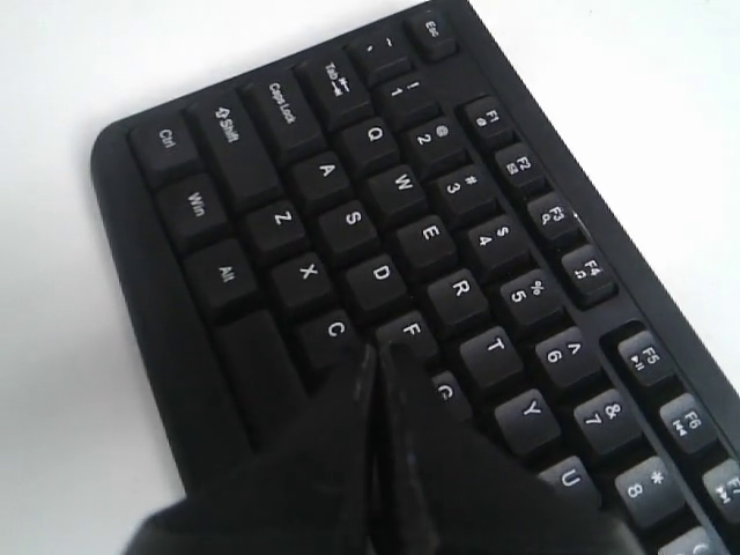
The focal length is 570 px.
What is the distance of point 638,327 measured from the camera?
163 mm

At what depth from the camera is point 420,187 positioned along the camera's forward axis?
17.4 centimetres

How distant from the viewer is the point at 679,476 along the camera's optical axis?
0.15 m

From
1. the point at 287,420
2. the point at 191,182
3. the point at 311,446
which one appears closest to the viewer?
the point at 311,446

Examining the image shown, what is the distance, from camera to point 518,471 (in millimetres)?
70

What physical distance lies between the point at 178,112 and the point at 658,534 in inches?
7.11

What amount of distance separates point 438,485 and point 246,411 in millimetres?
99

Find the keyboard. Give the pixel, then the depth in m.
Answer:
(348, 220), 0.170 m

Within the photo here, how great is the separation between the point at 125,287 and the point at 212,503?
0.409ft

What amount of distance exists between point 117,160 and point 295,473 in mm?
143

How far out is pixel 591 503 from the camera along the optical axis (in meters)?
0.14

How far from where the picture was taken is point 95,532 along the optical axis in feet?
0.51

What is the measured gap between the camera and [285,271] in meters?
0.16

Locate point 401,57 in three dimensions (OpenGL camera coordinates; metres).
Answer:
(0.011, 0.065, -0.190)

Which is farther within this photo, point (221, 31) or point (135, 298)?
point (221, 31)

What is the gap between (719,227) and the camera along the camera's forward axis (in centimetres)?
19.9

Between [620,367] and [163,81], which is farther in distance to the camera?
[163,81]

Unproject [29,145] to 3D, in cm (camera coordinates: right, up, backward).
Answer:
(-11.4, 3.7, -19.3)
